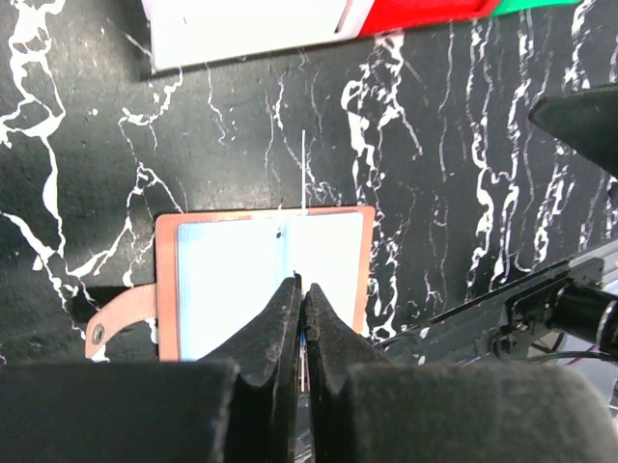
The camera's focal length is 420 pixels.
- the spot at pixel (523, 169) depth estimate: 0.42 m
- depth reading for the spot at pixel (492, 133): 0.38 m
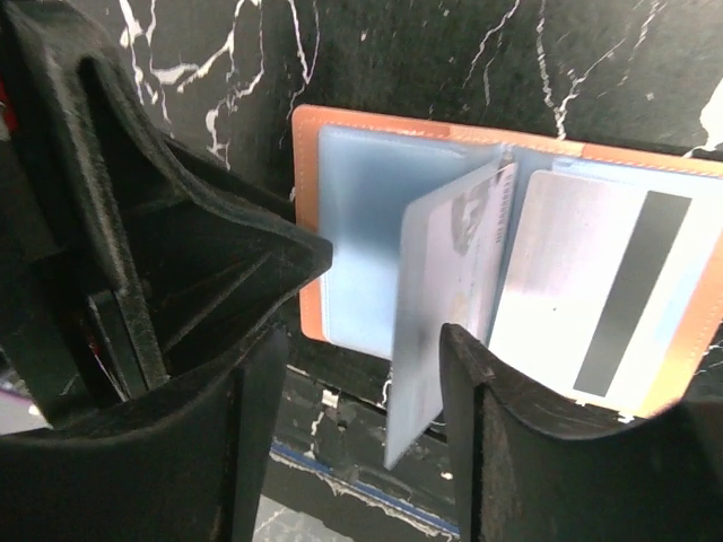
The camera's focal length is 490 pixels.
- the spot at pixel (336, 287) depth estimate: 0.21 m
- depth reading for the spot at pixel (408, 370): 0.15 m
